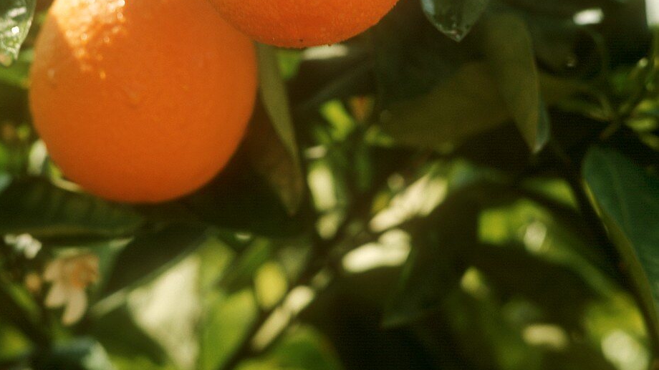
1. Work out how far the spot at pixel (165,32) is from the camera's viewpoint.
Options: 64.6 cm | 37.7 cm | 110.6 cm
37.7 cm
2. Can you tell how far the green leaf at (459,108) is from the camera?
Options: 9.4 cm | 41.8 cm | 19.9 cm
41.8 cm
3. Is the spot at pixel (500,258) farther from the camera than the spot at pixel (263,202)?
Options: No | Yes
Yes
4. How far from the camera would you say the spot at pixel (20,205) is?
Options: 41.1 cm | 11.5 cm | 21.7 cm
41.1 cm
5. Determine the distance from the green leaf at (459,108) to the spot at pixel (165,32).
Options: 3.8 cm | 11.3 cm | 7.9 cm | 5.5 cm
11.3 cm
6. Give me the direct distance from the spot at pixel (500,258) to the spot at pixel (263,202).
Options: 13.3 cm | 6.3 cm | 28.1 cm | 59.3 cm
13.3 cm
